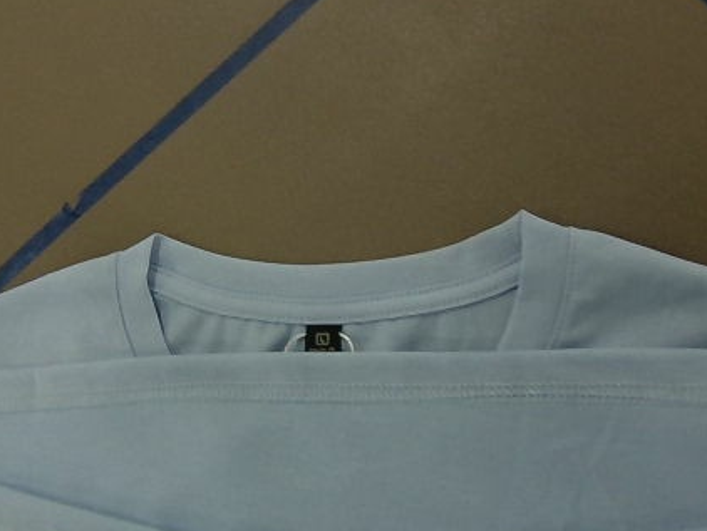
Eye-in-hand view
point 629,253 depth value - 11 inches
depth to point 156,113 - 14 inches
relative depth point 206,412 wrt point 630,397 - 2 inches
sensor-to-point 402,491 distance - 12 inches
